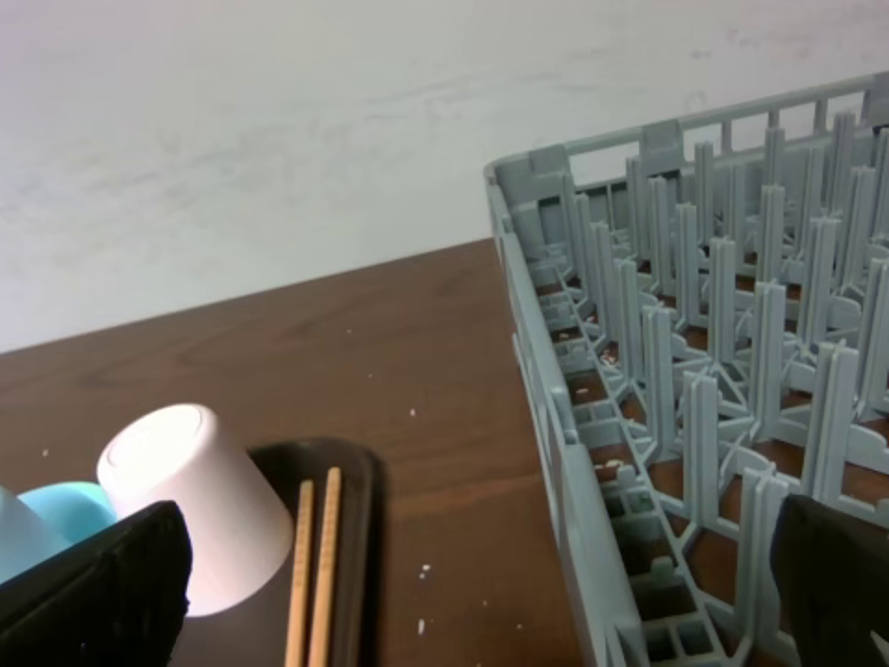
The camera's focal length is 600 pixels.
Please state whether the black tray at pixel 232,638 is down or up from the white cup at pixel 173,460 in the image frame.
[A] up [B] down
-> B
Would the white cup have to shift to the right or to the left to be centred horizontally in the shot?
[A] right [B] left
-> A
Can you tell me whether moving the gripper 0.07 m forward would leave its fingertips short of the white cup?
[A] No [B] Yes
-> B
